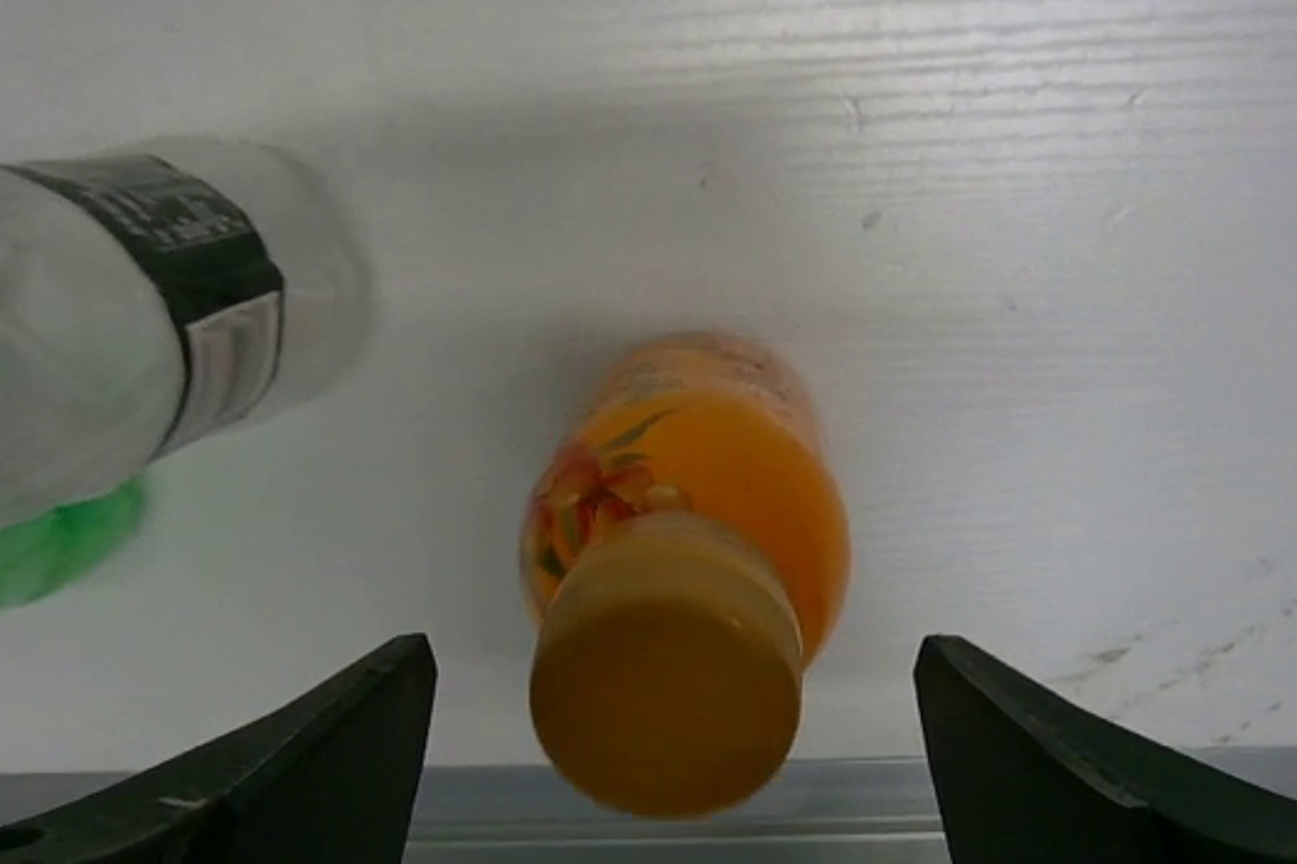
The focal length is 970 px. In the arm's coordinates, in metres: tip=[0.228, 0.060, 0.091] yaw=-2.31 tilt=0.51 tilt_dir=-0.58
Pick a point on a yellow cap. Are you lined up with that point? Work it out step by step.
Yellow cap: pixel (668, 653)
Spot straight below the gripper: (671, 658)
Offset right in the image ≈ 0.001 m
Offset up in the image ≈ 0.011 m
Image right, in the arm's axes = (cos(yaw), sin(yaw)) = (cos(-2.31), sin(-2.31)) = (-0.674, -0.739)
Image up, in the arm's axes = (-sin(yaw), cos(yaw)) = (0.739, -0.674)
Move = offset right × image right + offset up × image up = 0.001 × (-0.674, -0.739) + 0.011 × (0.739, -0.674) = (0.007, -0.008) m
Goal = tip + move = (0.228, 0.060) + (0.007, -0.008) = (0.235, 0.052) m
Distance to move = √(0.007² + (-0.008)²) = 0.011 m
Lined up (within 0.02 m)? 0.011 < 0.02, so yes
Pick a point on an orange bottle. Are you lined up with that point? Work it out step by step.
Orange bottle: pixel (685, 523)
Spot straight below the gripper: (671, 658)
Offset right in the image ≈ 0.001 m
Offset up in the image ≈ 0.020 m
Image right, in the arm's axes = (cos(yaw), sin(yaw)) = (cos(-2.31), sin(-2.31)) = (-0.674, -0.739)
Image up, in the arm's axes = (-sin(yaw), cos(yaw)) = (0.739, -0.674)
Move = offset right × image right + offset up × image up = 0.001 × (-0.674, -0.739) + 0.020 × (0.739, -0.674) = (0.014, -0.014) m
Goal = tip + move = (0.228, 0.060) + (0.014, -0.014) = (0.242, 0.046) m
Distance to move = √(0.014² + (-0.014)²) = 0.01980 m
Lined up (within 0.02 m)? 0.01980 < 0.02, so yes
